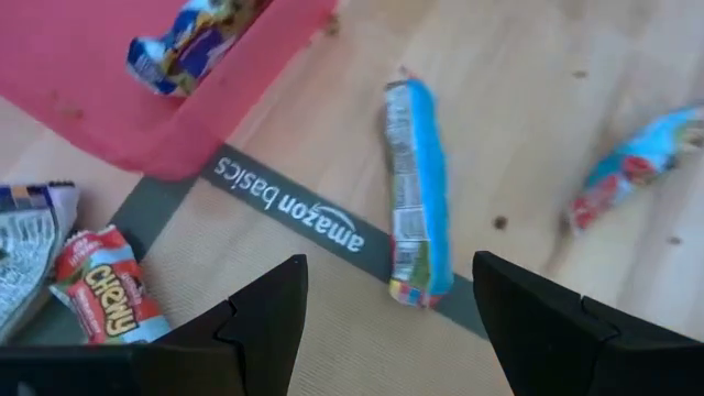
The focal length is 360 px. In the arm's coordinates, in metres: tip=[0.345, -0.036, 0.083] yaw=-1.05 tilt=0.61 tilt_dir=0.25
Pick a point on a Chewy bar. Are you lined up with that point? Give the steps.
Chewy bar: pixel (107, 292)
Spot straight below the gripper: (344, 275)
Offset right in the picture ≈ -0.110 m
Offset up in the picture ≈ -0.009 m
Picture right, in the arm's axes = (cos(yaw), sin(yaw)) = (cos(-1.05), sin(-1.05)) = (0.498, -0.867)
Picture up, in the arm's axes = (-sin(yaw), cos(yaw)) = (0.867, 0.498)
Move = offset right × picture right + offset up × picture up = -0.110 × (0.498, -0.867) + (-0.009) × (0.867, 0.498) = (-0.063, 0.091) m
Target = tip + move = (0.345, -0.036) + (-0.063, 0.091) = (0.282, 0.055) m
Distance to move = √((-0.063)² + 0.091²) = 0.111 m
Lined up (within 0.02 m)? 0.111 ≥ 0.02, so no
